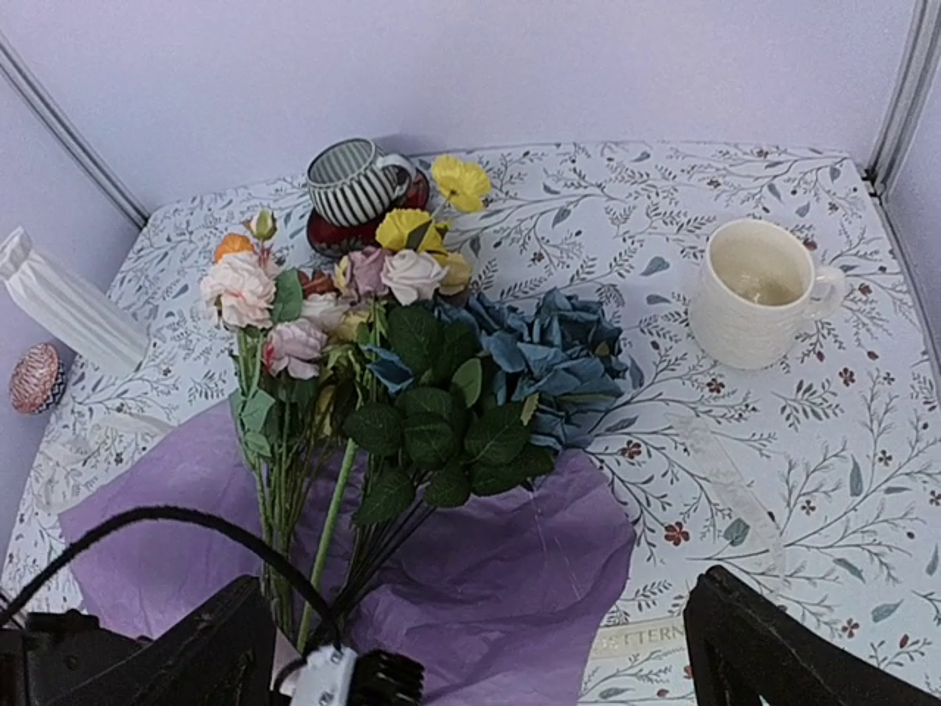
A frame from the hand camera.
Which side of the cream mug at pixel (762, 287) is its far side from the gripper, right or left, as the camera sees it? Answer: Right
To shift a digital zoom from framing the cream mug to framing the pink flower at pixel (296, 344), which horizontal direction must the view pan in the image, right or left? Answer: Left
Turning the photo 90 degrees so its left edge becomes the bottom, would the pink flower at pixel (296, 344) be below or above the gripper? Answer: Below
